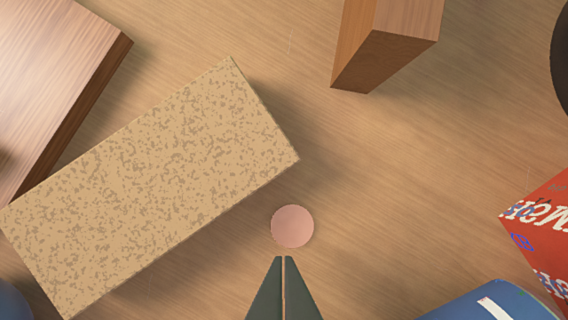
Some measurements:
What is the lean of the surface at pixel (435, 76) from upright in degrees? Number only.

90

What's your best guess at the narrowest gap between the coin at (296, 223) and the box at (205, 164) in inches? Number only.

0.6

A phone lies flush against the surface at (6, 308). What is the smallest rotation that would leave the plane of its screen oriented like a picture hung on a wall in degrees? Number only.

2

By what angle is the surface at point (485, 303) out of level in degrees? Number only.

83

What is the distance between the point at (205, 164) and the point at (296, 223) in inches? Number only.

2.5

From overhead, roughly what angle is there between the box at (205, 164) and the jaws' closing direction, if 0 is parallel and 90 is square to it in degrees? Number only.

34

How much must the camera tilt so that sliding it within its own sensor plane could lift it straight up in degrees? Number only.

88

